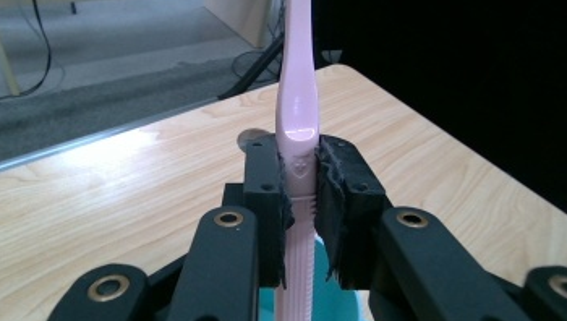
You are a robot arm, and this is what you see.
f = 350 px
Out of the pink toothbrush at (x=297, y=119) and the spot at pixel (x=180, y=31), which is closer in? the pink toothbrush at (x=297, y=119)
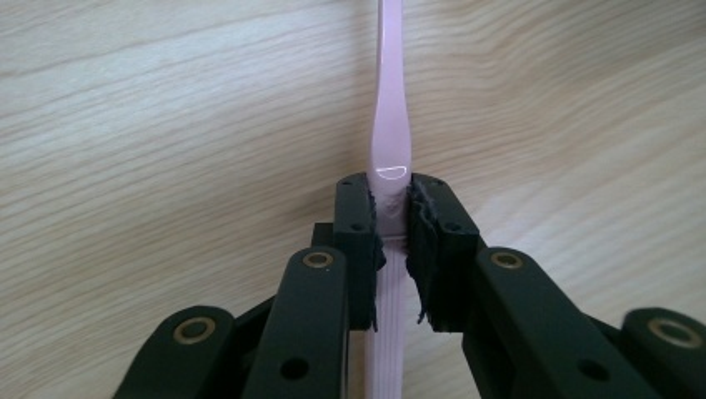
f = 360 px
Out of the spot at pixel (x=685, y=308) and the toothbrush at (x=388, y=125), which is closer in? the toothbrush at (x=388, y=125)
